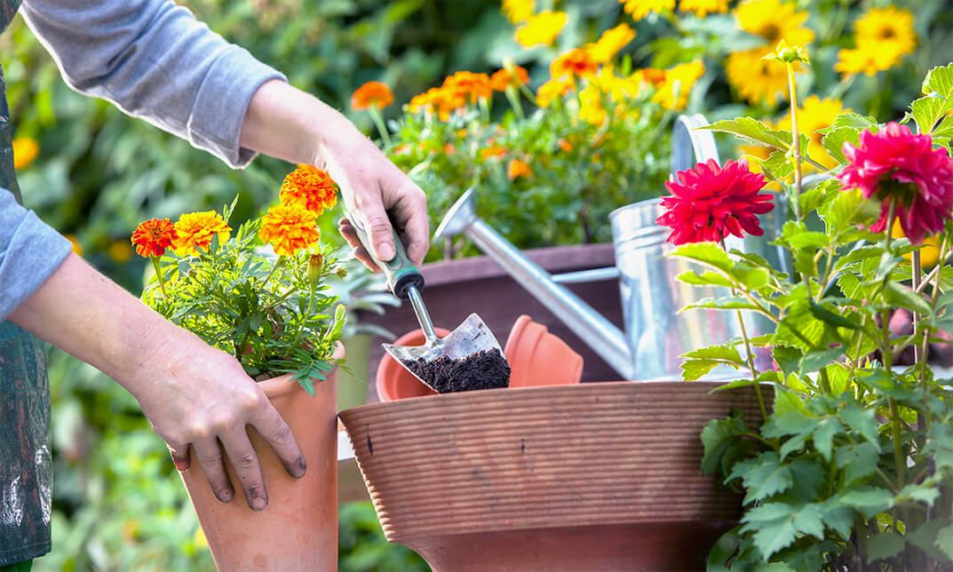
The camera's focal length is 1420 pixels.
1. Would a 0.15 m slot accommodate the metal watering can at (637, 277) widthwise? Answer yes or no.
No.
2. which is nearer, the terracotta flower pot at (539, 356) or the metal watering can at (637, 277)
The terracotta flower pot.
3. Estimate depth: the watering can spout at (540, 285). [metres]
1.47 m.
